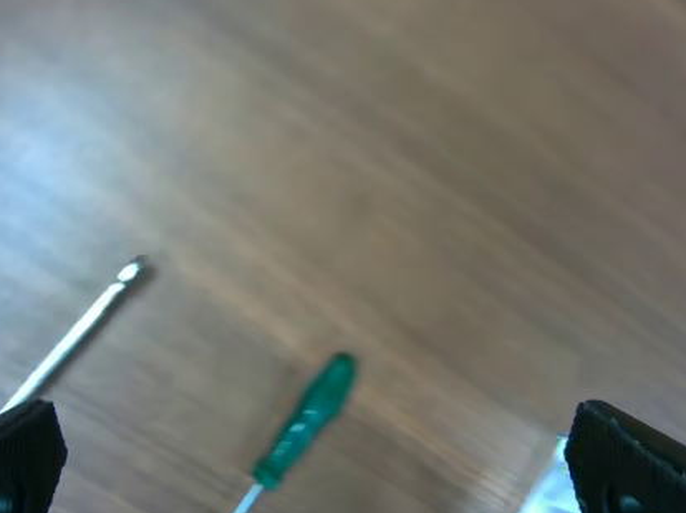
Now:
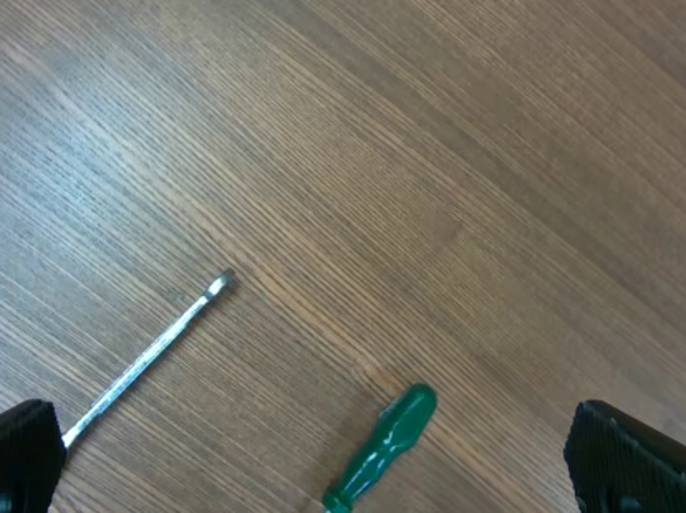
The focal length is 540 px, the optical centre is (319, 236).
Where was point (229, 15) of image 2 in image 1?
[128, 7]
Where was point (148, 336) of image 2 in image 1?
[63, 328]
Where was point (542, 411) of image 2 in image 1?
[466, 373]
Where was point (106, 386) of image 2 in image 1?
[23, 381]
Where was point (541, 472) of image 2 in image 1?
[465, 428]
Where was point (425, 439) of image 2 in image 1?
[350, 406]
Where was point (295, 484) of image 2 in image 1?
[224, 460]
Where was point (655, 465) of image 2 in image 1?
on the gripper
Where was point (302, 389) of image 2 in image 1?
[225, 368]
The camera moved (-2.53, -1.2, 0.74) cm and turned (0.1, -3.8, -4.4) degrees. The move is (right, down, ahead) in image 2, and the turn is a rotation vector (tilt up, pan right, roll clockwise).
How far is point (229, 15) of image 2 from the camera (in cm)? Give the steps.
Match in image 1: (128, 7)
Lens distortion: small
Without the rotation = (128, 7) rotated by (-0.1, 3.8, 4.4) degrees = (185, 0)
Parallax in x = 185 - 229 = -44 px
Pixels from centre = 185 - 319 = -134 px
Depth = (focal length · move right - pixels from centre · move ahead) / parallax = (540 · (-2.53) - (-134) · 0.74) / (-44) = (-1366.2 - (-99.16)) / (-44) = -1267.04 / (-44) = 28.8 cm
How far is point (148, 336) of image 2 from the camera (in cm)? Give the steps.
Match in image 1: (63, 328)
Lens distortion: small
Without the rotation = (63, 328) rotated by (-0.1, 3.8, 4.4) degrees = (99, 308)
Parallax in x = 99 - 148 = -49 px
Pixels from centre = 99 - 319 = -220 px
Depth = (focal length · move right - pixels from centre · move ahead) / parallax = (540 · (-2.53) - (-220) · 0.74) / (-49) = (-1366.2 - (-162.8)) / (-49) = -1203.4 / (-49) = 24.6 cm
